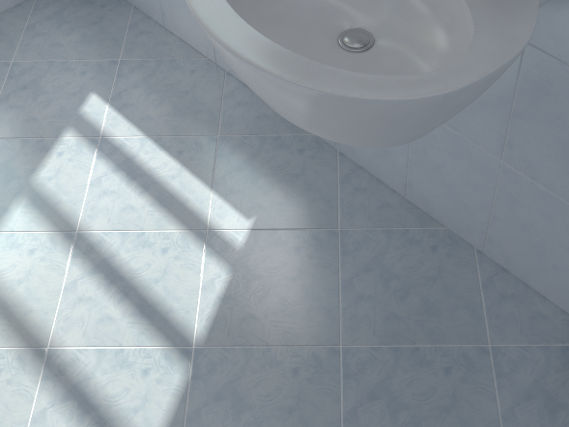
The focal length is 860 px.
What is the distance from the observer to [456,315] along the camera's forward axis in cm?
199

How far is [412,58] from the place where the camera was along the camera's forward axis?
148 centimetres

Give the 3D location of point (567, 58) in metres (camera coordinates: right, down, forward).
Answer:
(0.51, -0.28, 1.52)

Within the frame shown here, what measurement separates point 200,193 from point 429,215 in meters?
0.60

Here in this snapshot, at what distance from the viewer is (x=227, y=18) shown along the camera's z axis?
54.4 inches

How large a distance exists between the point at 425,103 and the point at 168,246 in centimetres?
106

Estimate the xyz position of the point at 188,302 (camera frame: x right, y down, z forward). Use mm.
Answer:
(-225, 209, 2047)

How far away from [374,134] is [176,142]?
1.11 m

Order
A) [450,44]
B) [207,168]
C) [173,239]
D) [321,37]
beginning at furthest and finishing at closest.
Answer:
[207,168]
[173,239]
[321,37]
[450,44]

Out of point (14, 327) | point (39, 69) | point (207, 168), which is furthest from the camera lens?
point (39, 69)

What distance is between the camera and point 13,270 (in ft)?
7.01

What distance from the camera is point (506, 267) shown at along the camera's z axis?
2047 mm

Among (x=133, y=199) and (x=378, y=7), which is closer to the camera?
(x=378, y=7)

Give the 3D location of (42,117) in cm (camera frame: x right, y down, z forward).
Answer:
(-69, -28, 247)

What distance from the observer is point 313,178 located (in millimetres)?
2272

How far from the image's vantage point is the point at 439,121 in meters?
1.36

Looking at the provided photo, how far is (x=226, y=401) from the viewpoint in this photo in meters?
1.88

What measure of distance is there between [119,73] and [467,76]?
1.54m

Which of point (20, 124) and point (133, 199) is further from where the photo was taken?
point (20, 124)

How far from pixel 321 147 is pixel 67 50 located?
90 centimetres

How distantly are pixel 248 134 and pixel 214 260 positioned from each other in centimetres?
43

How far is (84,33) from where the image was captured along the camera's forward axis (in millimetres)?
2710

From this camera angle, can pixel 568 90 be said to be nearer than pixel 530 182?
Yes
